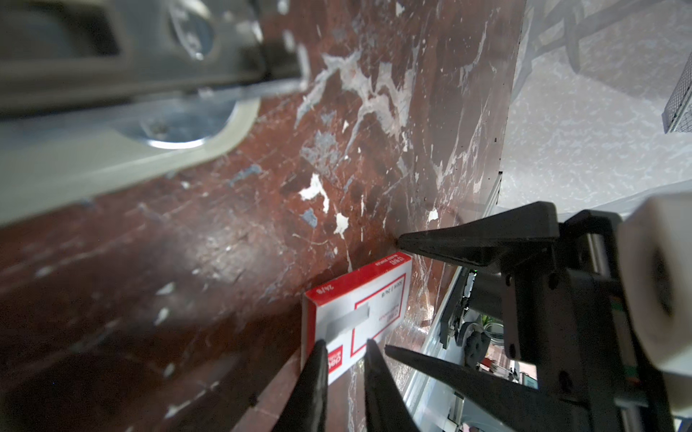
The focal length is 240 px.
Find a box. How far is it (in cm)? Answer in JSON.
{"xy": [354, 308], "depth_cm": 10.6}
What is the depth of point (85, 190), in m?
0.04
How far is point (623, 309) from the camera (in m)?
0.10
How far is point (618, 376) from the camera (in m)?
0.09
